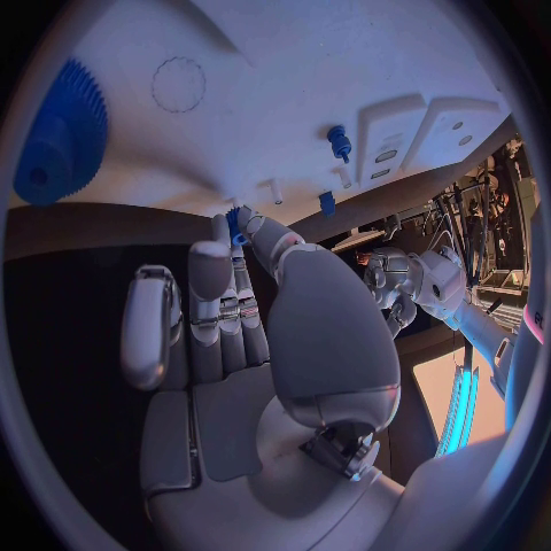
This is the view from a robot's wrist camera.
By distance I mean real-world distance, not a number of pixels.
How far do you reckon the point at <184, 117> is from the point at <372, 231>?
66.5 inches

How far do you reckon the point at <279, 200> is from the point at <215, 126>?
3.2 inches

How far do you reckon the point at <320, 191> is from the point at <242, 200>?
4.1 inches

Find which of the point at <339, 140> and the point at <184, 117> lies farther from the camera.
the point at <339, 140>

